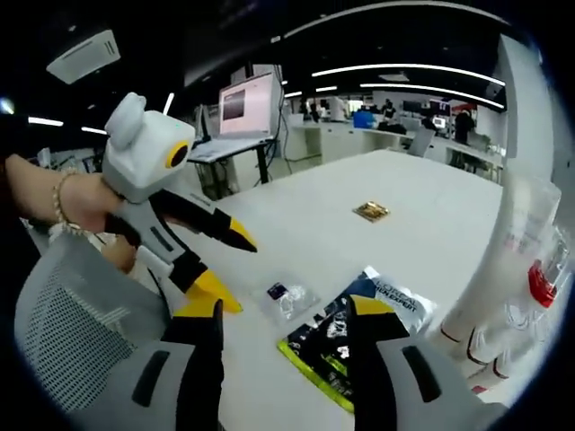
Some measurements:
Quick one: depth of the point at <198, 280> (millimetres)?
Answer: 134 millimetres
nearer the camera? the point at <425, 252> or the point at <369, 132>
Answer: the point at <425, 252>
Tell me the distance from the viewpoint to the point at <306, 329>. Give it in millimetres.
Answer: 176 millimetres
Does the camera see the point at <370, 132> at a greater distance than the point at <260, 327>? True or false?
Answer: true
Camera distance of the point at <188, 127> (millimetres)?
Answer: 135 millimetres
how far the point at <370, 132> from the point at <425, 252>
Give it in millimetres.
Answer: 2468 millimetres
